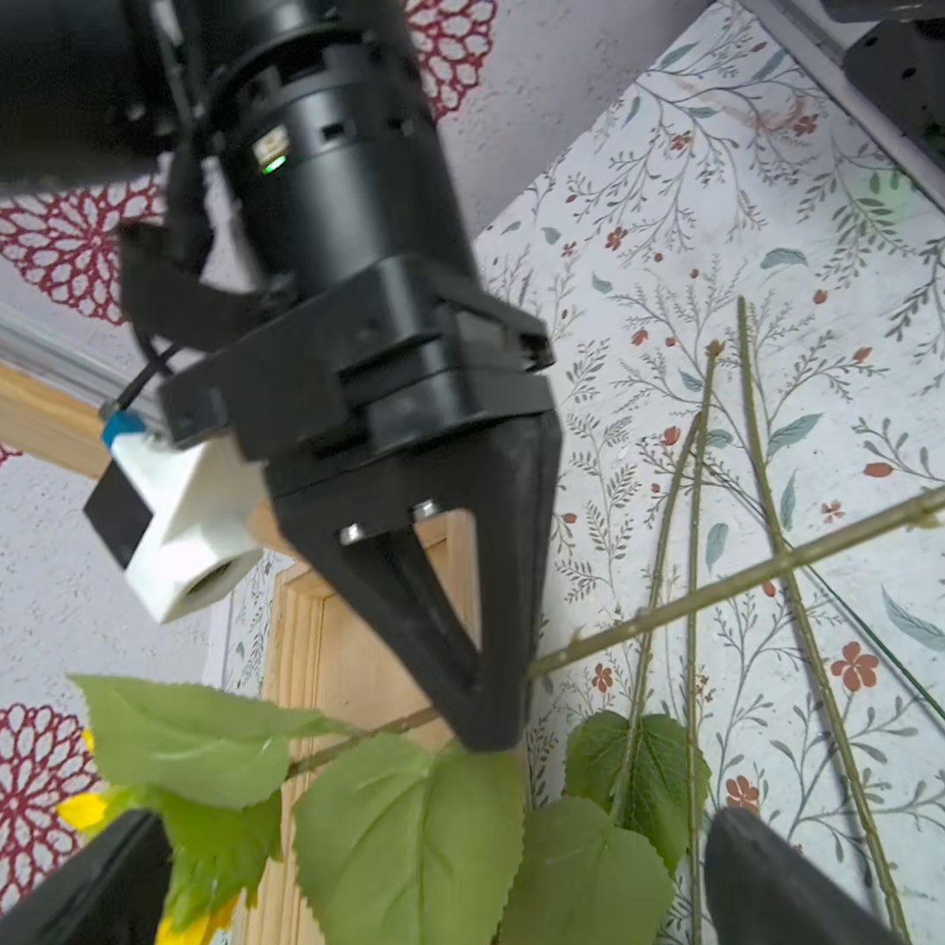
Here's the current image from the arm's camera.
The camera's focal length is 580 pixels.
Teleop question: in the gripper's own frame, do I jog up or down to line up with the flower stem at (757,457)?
In gripper coordinates, pointing straight at the flower stem at (757,457) requires the gripper to move down.
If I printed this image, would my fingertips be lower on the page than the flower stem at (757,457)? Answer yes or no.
Yes.
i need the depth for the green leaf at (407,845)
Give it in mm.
Its depth is about 155 mm.
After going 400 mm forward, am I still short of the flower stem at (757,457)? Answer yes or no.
no
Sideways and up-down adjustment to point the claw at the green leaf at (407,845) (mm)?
Move the gripper 12 mm to the left and 56 mm down.
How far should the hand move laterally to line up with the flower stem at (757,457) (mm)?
166 mm to the right, more or less.
